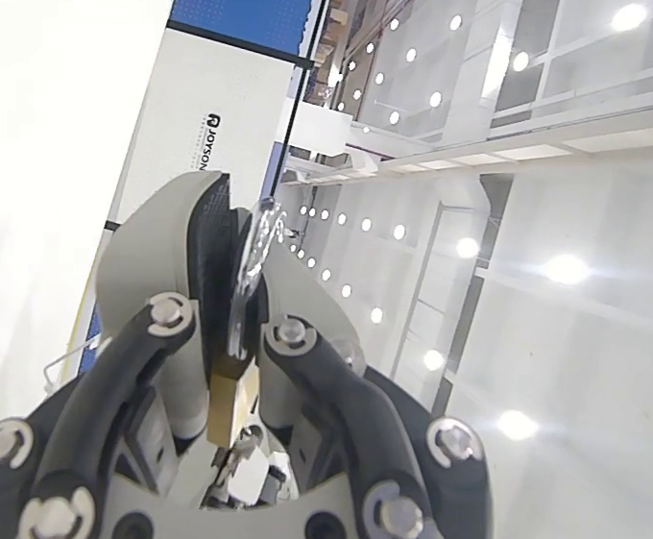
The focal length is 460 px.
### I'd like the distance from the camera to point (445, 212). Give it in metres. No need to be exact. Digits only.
9.1

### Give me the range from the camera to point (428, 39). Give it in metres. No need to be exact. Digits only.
9.1

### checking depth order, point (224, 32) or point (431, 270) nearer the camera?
point (224, 32)

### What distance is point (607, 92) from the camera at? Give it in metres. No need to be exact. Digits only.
7.0

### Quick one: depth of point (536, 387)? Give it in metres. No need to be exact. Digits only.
7.5

